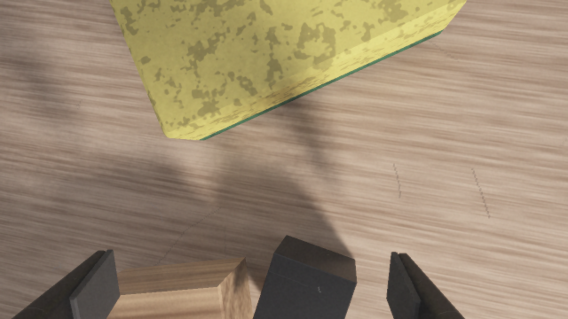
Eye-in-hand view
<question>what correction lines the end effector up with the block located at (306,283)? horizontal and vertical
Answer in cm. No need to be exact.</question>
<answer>2 centimetres to the right, 0 centimetres down</answer>
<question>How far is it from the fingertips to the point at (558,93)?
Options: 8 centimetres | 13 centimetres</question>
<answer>13 centimetres</answer>
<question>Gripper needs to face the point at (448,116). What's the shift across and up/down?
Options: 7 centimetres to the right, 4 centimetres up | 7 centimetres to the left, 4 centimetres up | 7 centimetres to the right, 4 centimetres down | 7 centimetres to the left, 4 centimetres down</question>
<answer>7 centimetres to the right, 4 centimetres up</answer>
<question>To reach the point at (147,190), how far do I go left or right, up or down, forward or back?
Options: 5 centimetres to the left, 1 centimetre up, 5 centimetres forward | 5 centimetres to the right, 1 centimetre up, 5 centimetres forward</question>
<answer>5 centimetres to the left, 1 centimetre up, 5 centimetres forward</answer>
